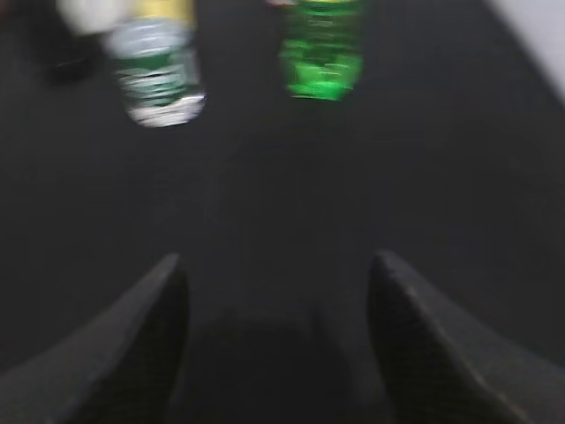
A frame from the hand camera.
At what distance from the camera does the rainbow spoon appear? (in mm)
Rainbow spoon not found.
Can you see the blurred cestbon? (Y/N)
Y.
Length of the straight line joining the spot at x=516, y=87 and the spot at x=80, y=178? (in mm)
393
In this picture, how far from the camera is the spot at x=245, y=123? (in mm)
391
